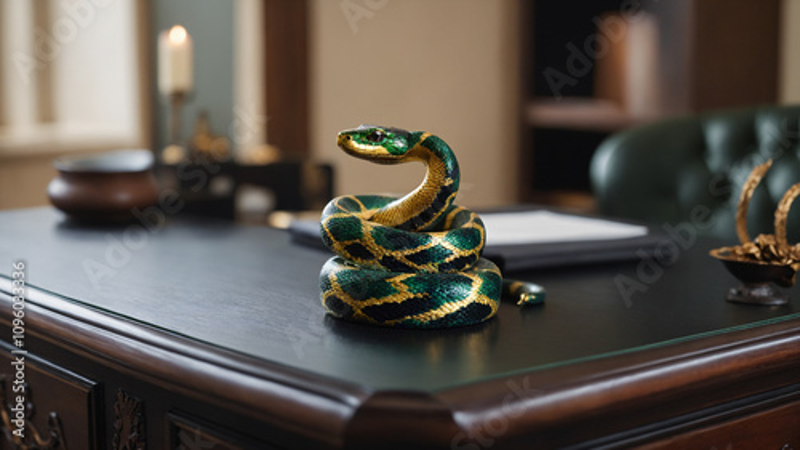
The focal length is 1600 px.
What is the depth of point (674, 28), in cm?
327.1
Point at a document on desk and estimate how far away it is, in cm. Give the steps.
Position in the image: (543, 239)
Edge pixels: (290, 229), (661, 239)
Apparent span = √((661 − 290)² + (239 − 229)²) = 371 px
Real span ≈ 39.2 cm
Depth = focal length × real span ÷ apparent span = 1600 × 39.2 ÷ 371 = 169.1 cm
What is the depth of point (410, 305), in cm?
134.4
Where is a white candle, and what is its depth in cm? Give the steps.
Position in the image: (175, 61)
Edge pixels: (175, 26), (175, 92)
Apparent span = 92 − 26 = 66 px
Real span ≈ 12.0 cm
Depth = focal length × real span ÷ apparent span = 1600 × 12.0 ÷ 66 = 290.9 cm
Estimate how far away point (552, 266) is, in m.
1.63
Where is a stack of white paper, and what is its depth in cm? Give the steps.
Position in the image: (552, 228)
Edge pixels: (484, 223), (647, 229)
Apparent span = √((647 − 484)² + (229 − 223)²) = 163 px
Real span ≈ 18.0 cm
Depth = focal length × real span ÷ apparent span = 1600 × 18.0 ÷ 163 = 176.7 cm
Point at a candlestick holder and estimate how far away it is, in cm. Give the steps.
Position in the image: (175, 128)
Edge pixels: (173, 162), (178, 92)
Apparent span = √((178 − 173)² + (162 − 92)²) = 70 px
Real span ≈ 13.0 cm
Depth = focal length × real span ÷ apparent span = 1600 × 13.0 ÷ 70 = 297.1 cm
